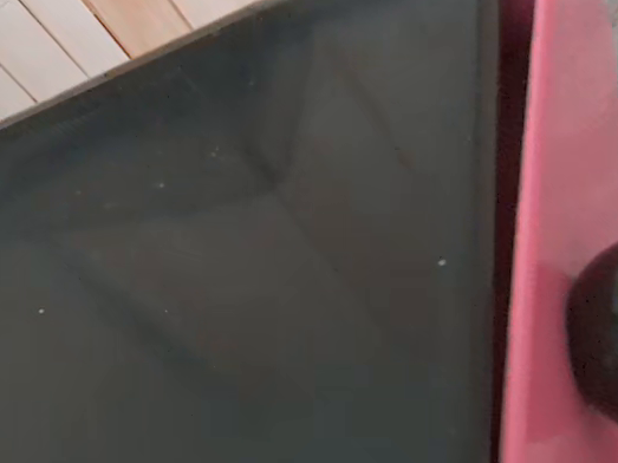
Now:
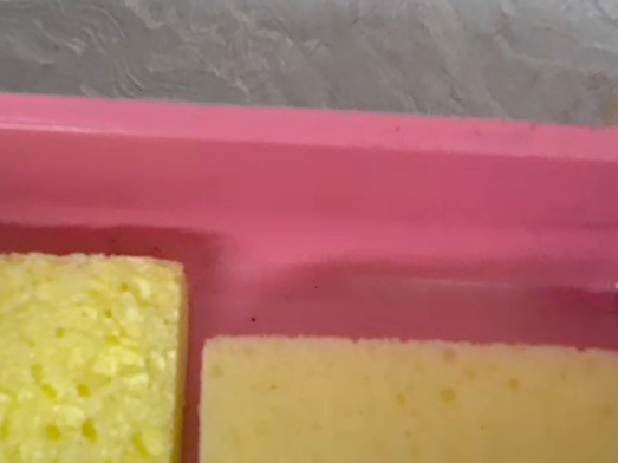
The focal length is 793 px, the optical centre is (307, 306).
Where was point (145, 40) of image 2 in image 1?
out of view
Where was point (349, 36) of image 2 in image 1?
out of view
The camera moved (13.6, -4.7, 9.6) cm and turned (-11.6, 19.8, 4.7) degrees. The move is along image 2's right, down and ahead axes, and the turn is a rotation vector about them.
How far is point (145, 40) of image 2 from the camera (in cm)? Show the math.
Match in image 1: out of view, so can't triangulate
Depth ≈ 22.3 cm
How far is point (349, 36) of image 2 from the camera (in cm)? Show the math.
Match in image 1: out of view, so can't triangulate
Depth ≈ 20.3 cm
